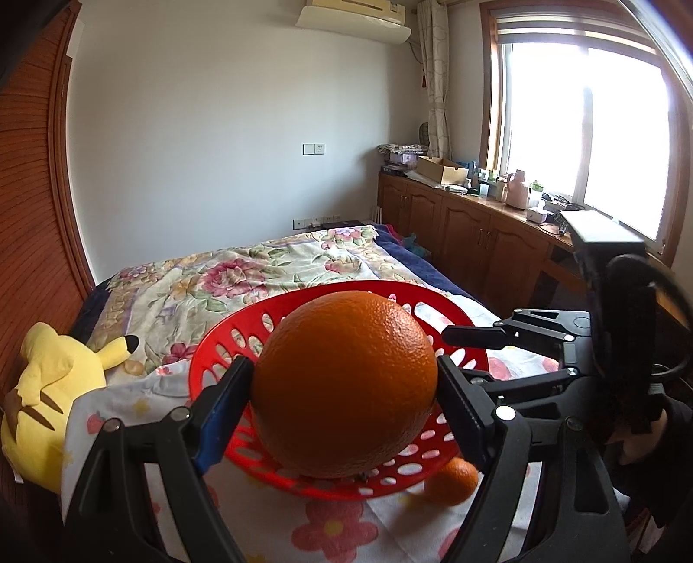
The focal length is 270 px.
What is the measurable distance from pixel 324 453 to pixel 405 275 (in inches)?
40.22

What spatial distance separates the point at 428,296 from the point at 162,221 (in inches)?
77.01

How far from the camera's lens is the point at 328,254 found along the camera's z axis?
119.5cm

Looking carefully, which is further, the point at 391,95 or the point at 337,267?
the point at 391,95

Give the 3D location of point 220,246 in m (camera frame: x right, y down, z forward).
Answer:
(-0.946, -0.307, 1.860)

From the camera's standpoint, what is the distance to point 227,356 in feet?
0.762

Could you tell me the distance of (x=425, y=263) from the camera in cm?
117.8

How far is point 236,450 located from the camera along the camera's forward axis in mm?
138

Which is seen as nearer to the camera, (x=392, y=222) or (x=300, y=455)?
(x=300, y=455)

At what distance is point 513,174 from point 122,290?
2079mm

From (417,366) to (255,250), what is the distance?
1193 millimetres

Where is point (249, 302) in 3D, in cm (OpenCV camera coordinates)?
(-32.4, 5.5, 87.1)

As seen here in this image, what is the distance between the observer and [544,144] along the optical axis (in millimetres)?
1195

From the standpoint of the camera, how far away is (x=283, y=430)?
83 millimetres

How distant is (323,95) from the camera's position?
5.221ft

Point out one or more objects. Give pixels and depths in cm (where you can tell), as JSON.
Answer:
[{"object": "flowered bedspread", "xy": [242, 269], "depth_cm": 104.6}, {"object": "large orange", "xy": [344, 386], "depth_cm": 8.1}, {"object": "red basket", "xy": [225, 342], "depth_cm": 22.3}, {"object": "yellow plush toy", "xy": [47, 390]}]

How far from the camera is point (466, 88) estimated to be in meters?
1.415

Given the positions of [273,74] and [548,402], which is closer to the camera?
[548,402]
